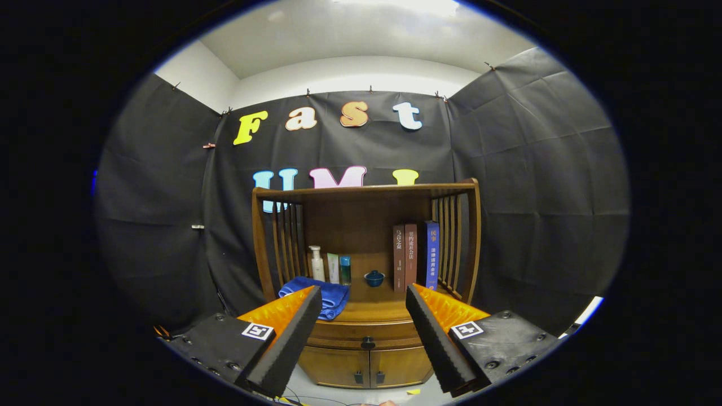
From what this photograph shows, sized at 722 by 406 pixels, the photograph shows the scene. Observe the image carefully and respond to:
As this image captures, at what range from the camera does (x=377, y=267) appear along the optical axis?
71.5 cm

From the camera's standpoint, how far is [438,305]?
100 mm

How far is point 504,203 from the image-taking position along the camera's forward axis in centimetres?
74.5

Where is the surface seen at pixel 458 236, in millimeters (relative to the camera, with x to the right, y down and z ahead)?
(263, 83, 469)

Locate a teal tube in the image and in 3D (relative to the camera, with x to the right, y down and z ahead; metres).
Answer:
(345, 270), at (-0.069, 0.239, 0.613)

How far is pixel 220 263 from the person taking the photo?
3.149 feet

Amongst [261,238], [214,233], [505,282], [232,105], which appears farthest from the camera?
[232,105]

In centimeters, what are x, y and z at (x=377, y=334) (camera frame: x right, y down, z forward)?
(2.9, 35.2, 35.8)

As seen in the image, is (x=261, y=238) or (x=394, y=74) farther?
(x=394, y=74)

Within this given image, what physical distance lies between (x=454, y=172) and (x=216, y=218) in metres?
1.664

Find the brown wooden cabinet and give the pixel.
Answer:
(366, 361)

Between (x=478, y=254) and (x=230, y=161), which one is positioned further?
(x=230, y=161)

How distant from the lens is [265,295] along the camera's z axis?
14.83 inches

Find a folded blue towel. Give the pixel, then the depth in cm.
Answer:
(335, 296), 44.7 cm

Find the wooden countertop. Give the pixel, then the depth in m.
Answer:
[372,311], 0.438 m

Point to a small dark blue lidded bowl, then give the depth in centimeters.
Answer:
[374, 277], 60.6 centimeters

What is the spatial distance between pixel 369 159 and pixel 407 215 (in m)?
0.548

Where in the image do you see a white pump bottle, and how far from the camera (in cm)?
(317, 263), 61.0 cm

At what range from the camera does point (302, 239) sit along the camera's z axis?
0.690 metres

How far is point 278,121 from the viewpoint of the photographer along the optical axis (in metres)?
1.081

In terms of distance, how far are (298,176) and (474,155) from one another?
3.610ft

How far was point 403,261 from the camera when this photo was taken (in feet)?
1.816

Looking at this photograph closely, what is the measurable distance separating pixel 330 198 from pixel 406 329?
46.0cm
